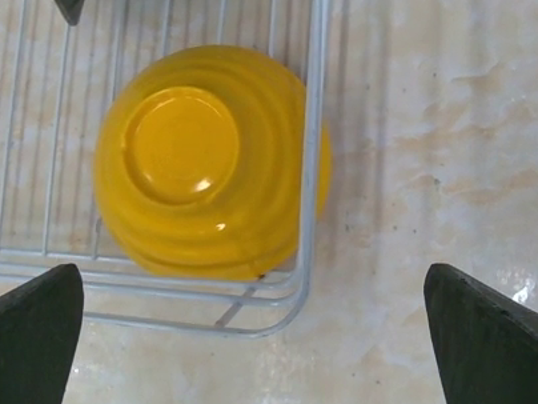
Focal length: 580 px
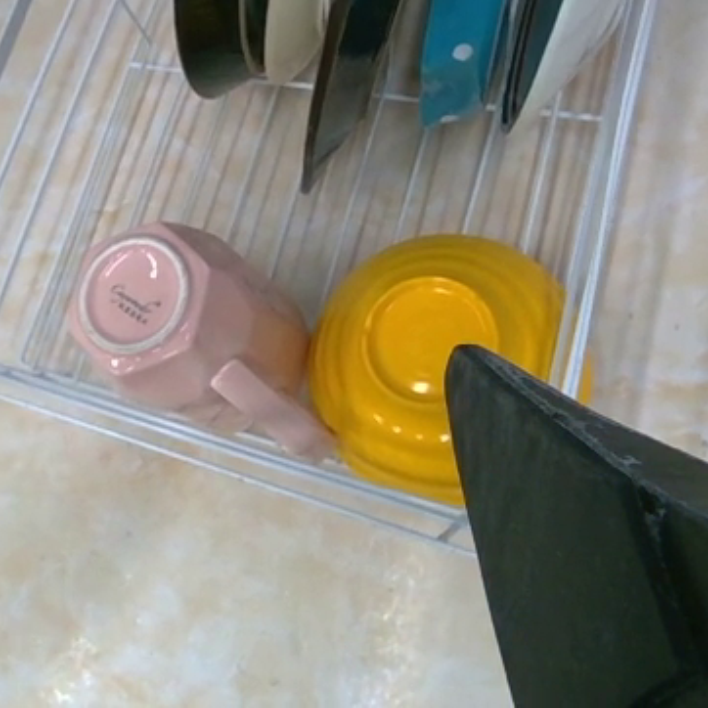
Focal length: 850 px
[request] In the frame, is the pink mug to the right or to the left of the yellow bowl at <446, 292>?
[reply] Left
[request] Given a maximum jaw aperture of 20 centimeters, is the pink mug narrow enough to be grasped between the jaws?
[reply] Yes
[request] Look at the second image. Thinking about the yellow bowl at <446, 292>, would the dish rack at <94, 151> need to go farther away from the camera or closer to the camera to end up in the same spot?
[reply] Closer
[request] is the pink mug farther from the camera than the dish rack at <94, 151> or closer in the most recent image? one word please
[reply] Closer
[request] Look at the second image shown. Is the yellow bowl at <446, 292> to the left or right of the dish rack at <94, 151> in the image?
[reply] Right
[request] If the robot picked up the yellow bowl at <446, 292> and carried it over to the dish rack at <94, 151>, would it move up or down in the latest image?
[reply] Up
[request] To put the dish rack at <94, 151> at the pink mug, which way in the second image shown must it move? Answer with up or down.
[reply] Down
